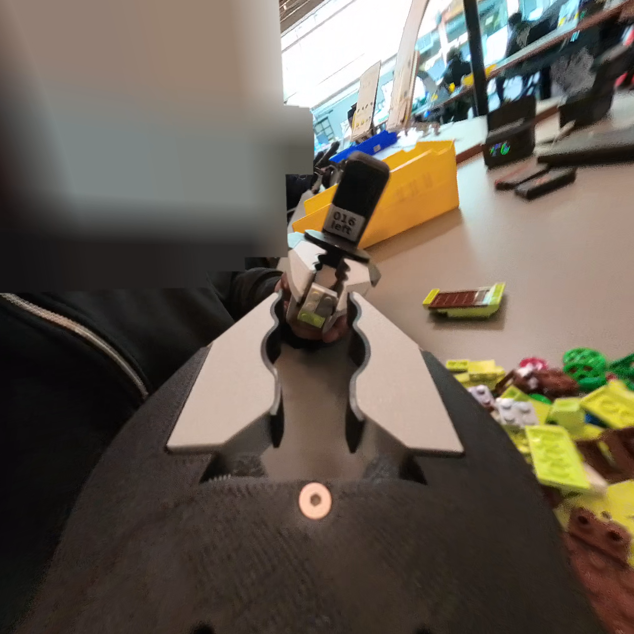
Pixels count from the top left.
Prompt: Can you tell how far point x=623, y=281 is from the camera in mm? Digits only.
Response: 198

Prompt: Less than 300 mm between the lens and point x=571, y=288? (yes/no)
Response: yes

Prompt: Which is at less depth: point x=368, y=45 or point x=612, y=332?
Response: point x=612, y=332

